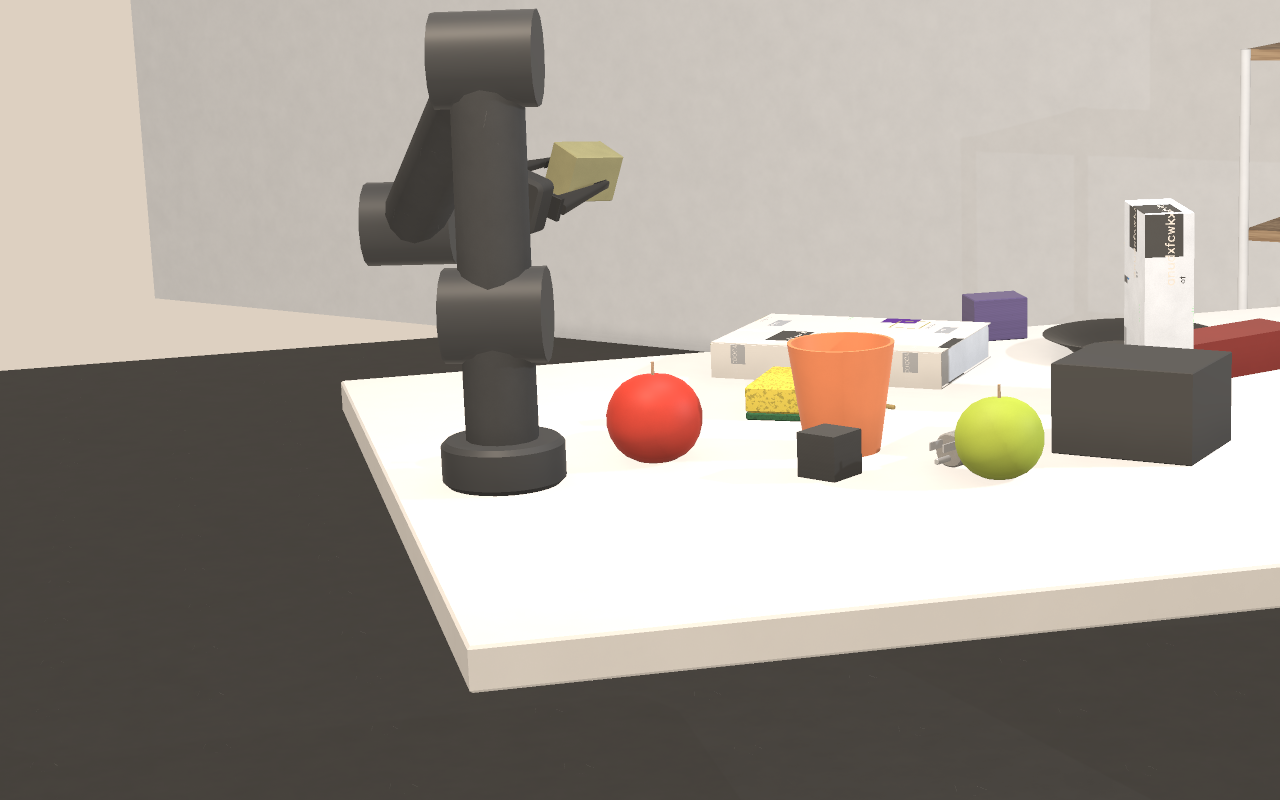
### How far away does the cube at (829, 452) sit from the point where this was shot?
183 centimetres

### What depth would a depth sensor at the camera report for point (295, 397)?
594 centimetres

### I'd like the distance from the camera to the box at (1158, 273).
197 centimetres

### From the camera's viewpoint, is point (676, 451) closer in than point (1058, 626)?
No

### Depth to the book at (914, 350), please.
215 centimetres

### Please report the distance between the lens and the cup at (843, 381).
188 centimetres

